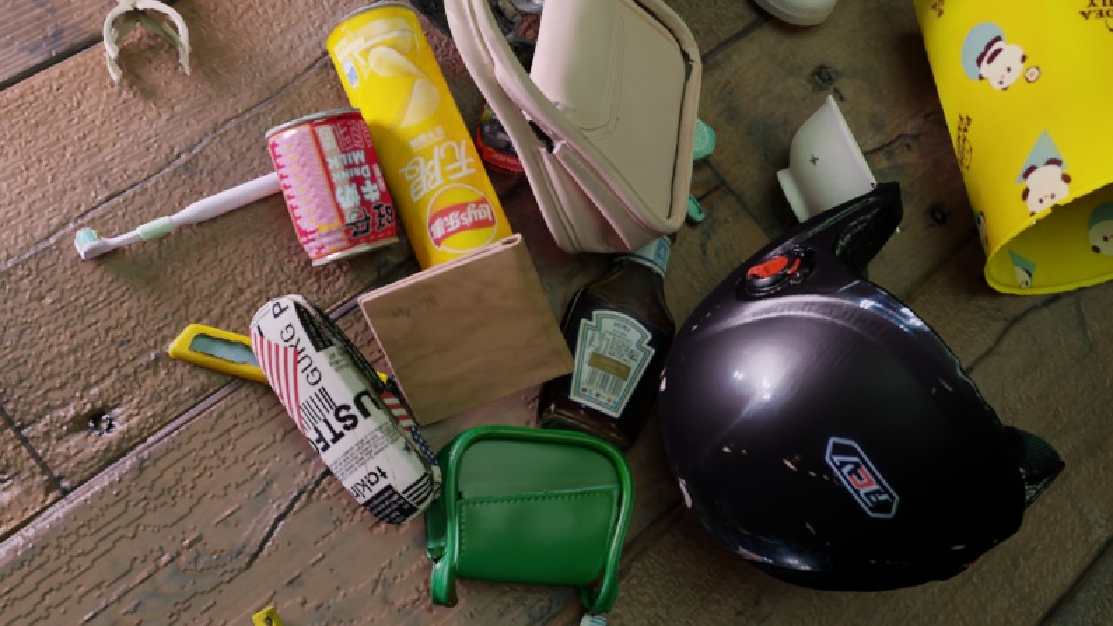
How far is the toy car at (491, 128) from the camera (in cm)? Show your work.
Endpoints: (514, 41), (505, 175)
Actual size ≈ 9.8 cm
Size in pixels = √((514 − 505)² + (175 − 41)²) = 134 px
Focal length ≈ 1280 px
Depth = focal length × actual size ÷ size in pixels = 1280 × 9.8 ÷ 134 = 93.6 cm
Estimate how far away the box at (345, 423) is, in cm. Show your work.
Endpoints: (266, 302), (422, 513)
Actual size ≈ 16.3 cm
Size in pixels = √((422 − 266)² + (513 − 302)²) = 262 px
Depth = focal length × actual size ÷ size in pixels = 1280 × 16.3 ÷ 262 = 79.6 cm
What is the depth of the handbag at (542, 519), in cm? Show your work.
Endpoints: (425, 518), (631, 518)
Actual size ≈ 13.4 cm
Size in pixels = 631 − 425 = 206 px
Depth = focal length × actual size ÷ size in pixels = 1280 × 13.4 ÷ 206 = 83.3 cm
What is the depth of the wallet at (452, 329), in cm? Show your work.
Endpoints: (386, 362), (547, 298)
Actual size ≈ 11.3 cm
Size in pixels = √((547 − 386)² + (362 − 298)²) = 173 px
Depth = focal length × actual size ÷ size in pixels = 1280 × 11.3 ÷ 173 = 83.6 cm
